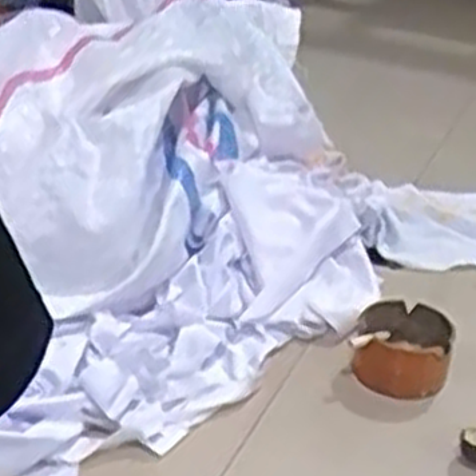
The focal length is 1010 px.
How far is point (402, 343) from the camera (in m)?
0.864
